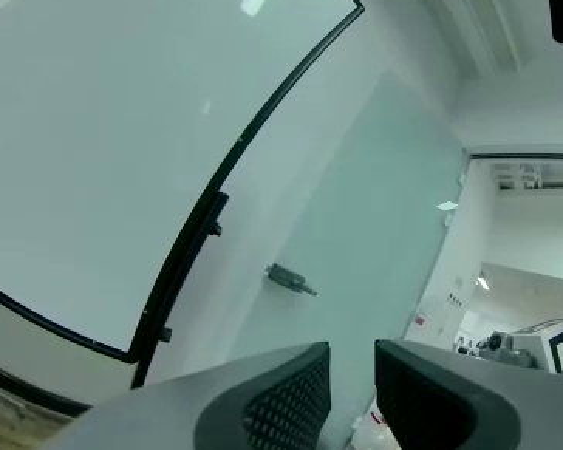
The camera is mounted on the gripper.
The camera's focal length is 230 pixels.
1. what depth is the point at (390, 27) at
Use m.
1.12 m
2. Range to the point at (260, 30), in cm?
89 cm
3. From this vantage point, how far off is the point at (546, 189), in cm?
161 cm
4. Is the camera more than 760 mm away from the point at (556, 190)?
yes
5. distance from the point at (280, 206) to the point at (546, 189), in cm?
314 cm
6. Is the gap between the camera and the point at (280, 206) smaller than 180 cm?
yes
